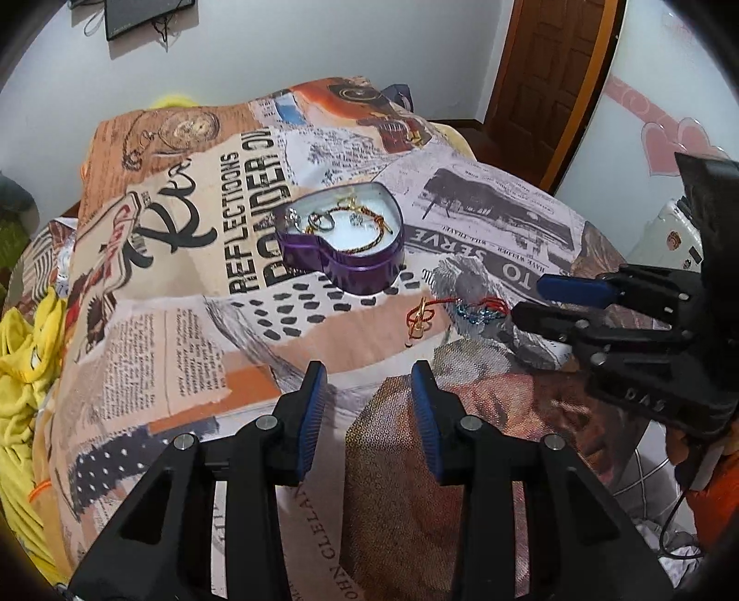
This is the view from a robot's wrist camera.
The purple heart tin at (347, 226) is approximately 9.2 centimeters in width.
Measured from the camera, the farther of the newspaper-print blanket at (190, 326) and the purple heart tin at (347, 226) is the purple heart tin.
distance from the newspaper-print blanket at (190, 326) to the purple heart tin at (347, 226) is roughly 13.6 centimeters
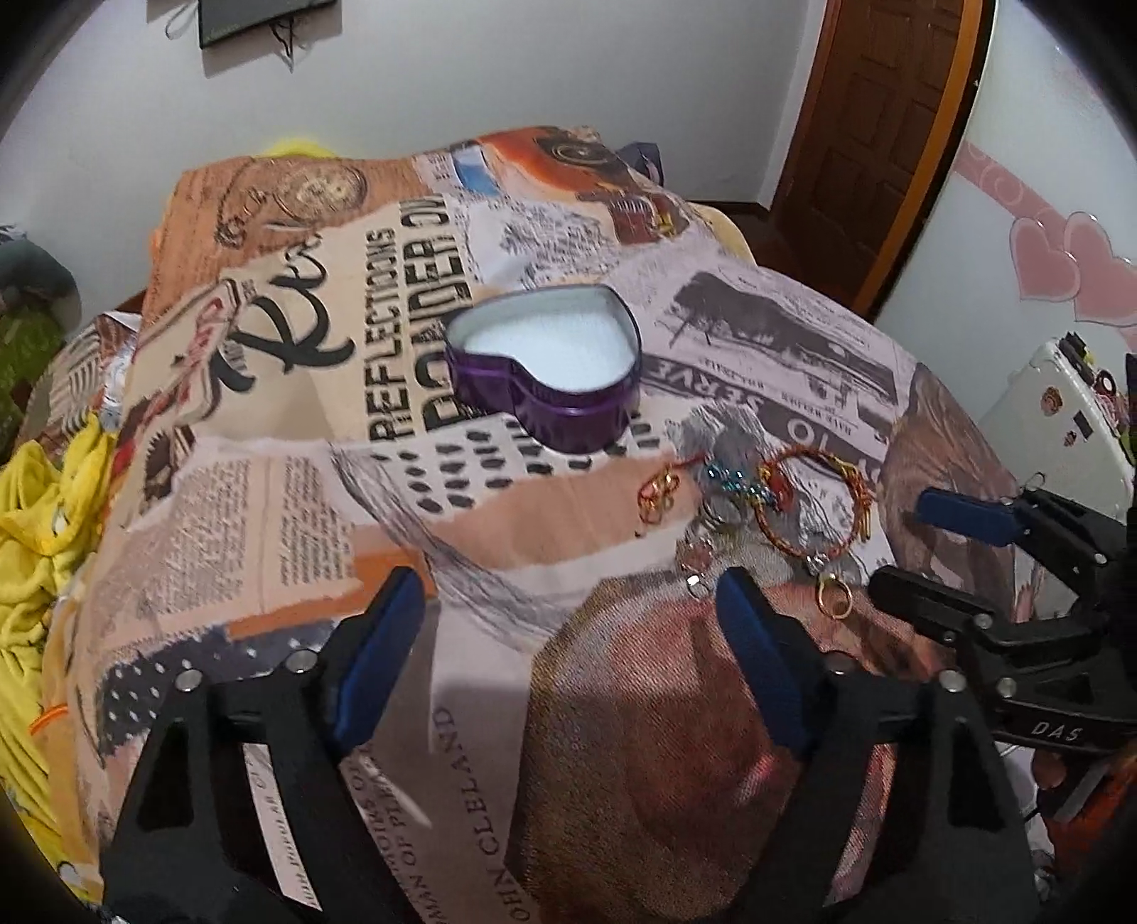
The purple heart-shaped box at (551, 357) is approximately 9.1 centimeters in width.
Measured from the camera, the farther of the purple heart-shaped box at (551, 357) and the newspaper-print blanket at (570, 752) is the purple heart-shaped box.
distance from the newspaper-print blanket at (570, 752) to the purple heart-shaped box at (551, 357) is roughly 17.3 centimeters
